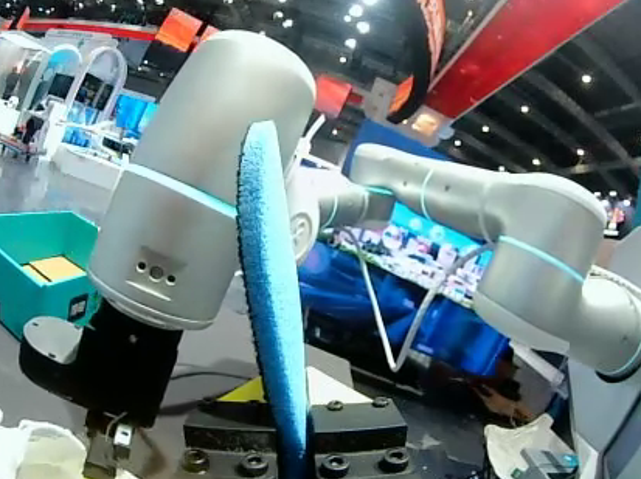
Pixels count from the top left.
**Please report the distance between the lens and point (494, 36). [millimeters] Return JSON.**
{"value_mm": 3388}

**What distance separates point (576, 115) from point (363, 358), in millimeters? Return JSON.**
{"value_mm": 5374}

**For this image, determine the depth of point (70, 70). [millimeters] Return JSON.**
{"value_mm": 3564}

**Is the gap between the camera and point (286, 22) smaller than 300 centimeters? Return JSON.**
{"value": false}

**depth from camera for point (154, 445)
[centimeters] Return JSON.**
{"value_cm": 36.9}

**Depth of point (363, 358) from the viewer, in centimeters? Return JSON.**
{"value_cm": 278.0}

